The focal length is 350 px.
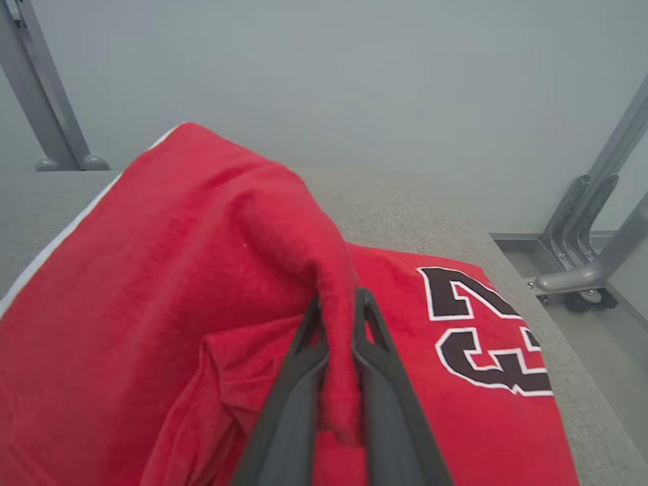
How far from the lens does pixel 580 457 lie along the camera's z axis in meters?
0.169

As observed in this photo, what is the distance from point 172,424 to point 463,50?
64.6cm

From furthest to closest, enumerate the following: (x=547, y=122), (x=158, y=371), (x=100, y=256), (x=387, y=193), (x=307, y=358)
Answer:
1. (x=547, y=122)
2. (x=387, y=193)
3. (x=100, y=256)
4. (x=158, y=371)
5. (x=307, y=358)

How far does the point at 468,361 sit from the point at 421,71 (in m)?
0.534

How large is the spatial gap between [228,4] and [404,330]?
20.72 inches

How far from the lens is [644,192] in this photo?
683 millimetres

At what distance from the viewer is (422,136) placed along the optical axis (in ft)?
2.168

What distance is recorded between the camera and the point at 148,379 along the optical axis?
10.6cm

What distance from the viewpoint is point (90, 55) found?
0.543 metres

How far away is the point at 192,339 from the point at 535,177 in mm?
810

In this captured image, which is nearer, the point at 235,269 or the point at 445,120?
the point at 235,269

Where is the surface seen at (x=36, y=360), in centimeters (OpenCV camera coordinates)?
(-10.6, 4.3, 12.8)

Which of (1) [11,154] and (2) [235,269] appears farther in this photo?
(1) [11,154]

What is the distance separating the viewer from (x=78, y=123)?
606mm

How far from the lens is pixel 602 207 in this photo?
0.779 metres

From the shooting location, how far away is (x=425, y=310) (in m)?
0.210

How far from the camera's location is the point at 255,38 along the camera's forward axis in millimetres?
543

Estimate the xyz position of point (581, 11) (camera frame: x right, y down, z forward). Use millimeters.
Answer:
(396, -359, 538)

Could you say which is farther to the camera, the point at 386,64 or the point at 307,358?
the point at 386,64

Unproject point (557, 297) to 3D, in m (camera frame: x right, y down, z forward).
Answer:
(0.512, 0.118, 0.746)

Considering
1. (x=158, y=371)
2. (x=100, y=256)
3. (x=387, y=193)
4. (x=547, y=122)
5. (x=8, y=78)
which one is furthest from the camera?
(x=547, y=122)

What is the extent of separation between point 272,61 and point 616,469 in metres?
0.610

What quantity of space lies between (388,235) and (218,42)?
1.389 feet
